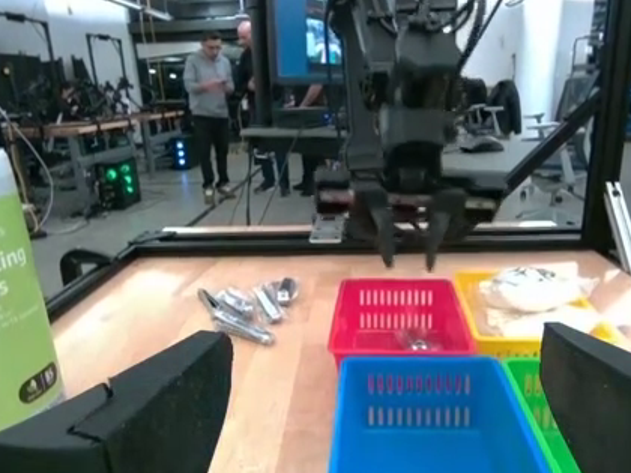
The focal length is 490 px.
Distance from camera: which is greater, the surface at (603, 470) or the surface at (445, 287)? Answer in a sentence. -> In terms of distance to the camera, between the surface at (603, 470) and the surface at (445, 287) the larger belongs to the surface at (445, 287).
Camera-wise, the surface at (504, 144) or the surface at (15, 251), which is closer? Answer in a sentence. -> Measured from the camera, the closer of the surface at (504, 144) and the surface at (15, 251) is the surface at (15, 251).
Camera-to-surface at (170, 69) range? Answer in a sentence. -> The estimated depth of the surface at (170, 69) from the camera is 5.06 meters.
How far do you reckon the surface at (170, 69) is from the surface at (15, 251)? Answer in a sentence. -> Going straight from the surface at (170, 69) to the surface at (15, 251) covers 5.14 meters.
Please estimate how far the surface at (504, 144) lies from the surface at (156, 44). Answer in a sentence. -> The real-world distance between the surface at (504, 144) and the surface at (156, 44) is approximately 4.62 meters.
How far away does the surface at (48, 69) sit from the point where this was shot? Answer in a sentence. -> The distance between the lens and the surface at (48, 69) is 3.92 meters.
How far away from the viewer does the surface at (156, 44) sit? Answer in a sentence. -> The estimated depth of the surface at (156, 44) from the camera is 5.09 meters.
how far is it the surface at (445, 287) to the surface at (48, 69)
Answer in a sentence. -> The Euclidean distance from the surface at (445, 287) to the surface at (48, 69) measures 4.28 meters.
